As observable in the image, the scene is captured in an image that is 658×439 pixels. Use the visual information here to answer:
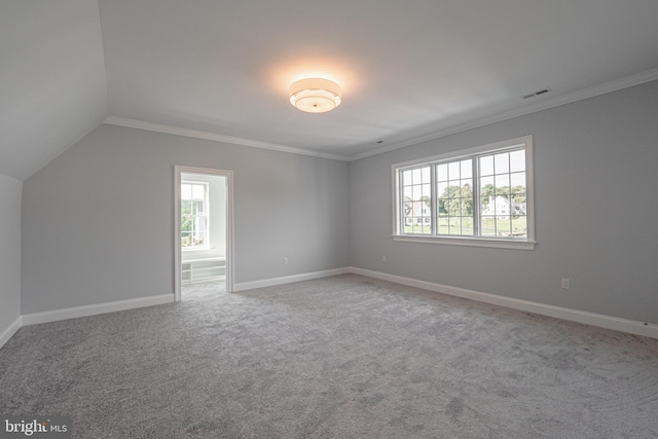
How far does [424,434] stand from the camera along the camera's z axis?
5.47 ft

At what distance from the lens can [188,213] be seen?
6.64 m

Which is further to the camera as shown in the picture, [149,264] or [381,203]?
[381,203]

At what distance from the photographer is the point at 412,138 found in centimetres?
520

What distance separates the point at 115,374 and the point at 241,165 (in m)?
3.55

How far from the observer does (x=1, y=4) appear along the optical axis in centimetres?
139

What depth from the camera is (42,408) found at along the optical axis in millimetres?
1918

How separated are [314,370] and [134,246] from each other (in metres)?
3.25

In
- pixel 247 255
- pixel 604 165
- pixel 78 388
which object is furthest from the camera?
pixel 247 255

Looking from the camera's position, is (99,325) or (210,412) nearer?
(210,412)

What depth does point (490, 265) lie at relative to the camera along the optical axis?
423 cm

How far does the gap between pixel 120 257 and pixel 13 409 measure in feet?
7.84

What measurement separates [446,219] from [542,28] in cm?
306

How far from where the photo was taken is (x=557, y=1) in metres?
1.97

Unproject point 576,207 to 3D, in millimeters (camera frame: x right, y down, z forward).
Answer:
(2882, -144, 3451)

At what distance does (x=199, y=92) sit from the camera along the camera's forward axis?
10.6 ft

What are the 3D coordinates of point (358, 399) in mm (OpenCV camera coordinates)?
(198, 1215, 2000)

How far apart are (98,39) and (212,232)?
491cm

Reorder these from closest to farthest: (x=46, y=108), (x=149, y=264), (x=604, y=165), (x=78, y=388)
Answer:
(x=78, y=388)
(x=46, y=108)
(x=604, y=165)
(x=149, y=264)

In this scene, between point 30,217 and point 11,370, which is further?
point 30,217

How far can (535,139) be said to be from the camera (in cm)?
378

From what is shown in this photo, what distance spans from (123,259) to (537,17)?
202 inches

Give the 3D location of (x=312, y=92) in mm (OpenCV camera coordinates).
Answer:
(-166, -1244, 2889)
